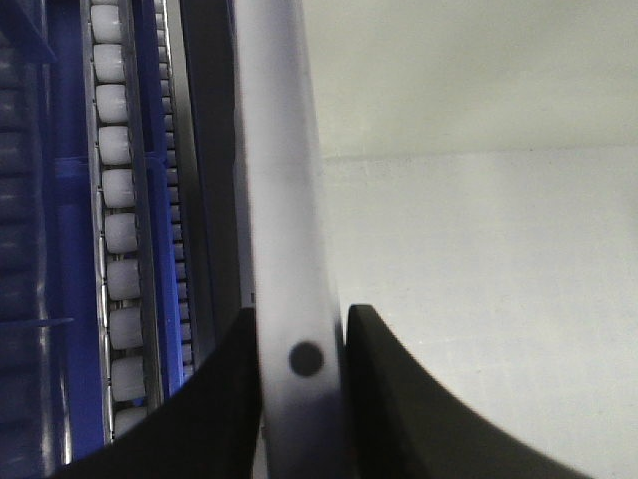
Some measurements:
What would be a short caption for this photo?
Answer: Gripper beside a roller track
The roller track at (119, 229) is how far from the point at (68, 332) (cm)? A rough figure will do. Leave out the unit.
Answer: 8
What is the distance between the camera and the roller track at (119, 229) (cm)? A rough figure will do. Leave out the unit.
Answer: 37
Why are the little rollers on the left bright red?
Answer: They aren't red; they're whitish grey.
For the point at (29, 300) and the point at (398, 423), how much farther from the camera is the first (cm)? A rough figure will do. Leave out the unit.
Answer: 27
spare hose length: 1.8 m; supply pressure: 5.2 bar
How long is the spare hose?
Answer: 1.8 m
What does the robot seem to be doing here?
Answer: It seems to be reaching down with its gripper beside a blue rack with rollers.
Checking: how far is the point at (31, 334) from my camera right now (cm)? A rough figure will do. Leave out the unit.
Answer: 34
